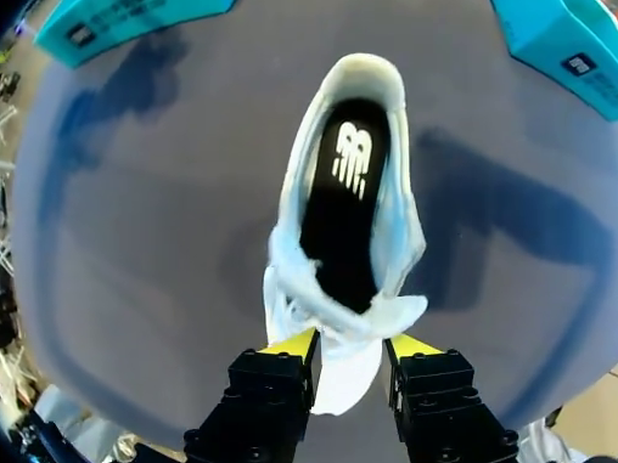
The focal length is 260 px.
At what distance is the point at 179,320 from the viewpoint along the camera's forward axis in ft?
0.81

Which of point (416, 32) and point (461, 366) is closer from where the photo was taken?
point (461, 366)

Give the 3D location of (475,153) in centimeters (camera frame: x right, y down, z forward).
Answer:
(18.1, -8.9, 23.2)

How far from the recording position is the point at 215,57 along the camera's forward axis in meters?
0.24

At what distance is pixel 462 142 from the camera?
0.23 metres

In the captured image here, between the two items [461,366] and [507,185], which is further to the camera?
[507,185]

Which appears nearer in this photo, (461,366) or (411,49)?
(461,366)

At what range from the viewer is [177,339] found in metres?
0.25

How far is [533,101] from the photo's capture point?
0.23 meters

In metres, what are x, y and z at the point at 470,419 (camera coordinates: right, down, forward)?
(0.045, 0.057, 0.049)

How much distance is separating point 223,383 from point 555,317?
1.542 feet

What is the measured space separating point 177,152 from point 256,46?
0.485ft

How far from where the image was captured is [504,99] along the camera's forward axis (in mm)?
227

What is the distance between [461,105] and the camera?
0.757ft

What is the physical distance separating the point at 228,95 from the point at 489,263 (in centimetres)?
34.5

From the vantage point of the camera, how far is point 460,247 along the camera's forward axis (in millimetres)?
236

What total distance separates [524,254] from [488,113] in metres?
0.18
